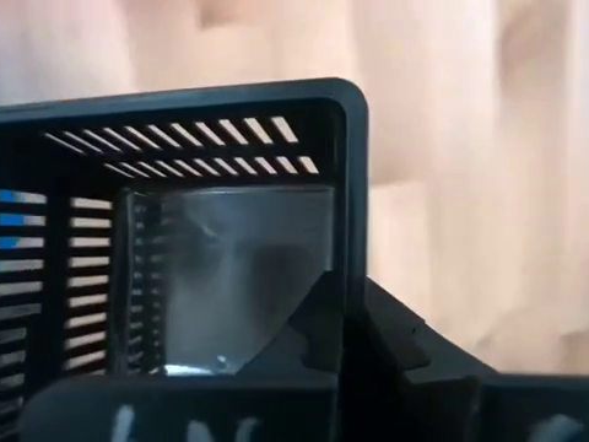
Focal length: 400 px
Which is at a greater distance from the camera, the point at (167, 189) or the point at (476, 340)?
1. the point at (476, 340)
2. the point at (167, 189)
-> 1.
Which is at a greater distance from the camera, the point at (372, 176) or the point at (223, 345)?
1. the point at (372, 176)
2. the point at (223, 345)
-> 1.
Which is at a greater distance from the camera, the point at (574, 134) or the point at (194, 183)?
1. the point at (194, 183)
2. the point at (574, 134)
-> 2.
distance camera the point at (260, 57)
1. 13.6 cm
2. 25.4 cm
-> 2.
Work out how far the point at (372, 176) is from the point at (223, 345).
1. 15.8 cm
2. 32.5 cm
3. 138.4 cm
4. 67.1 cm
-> 1.
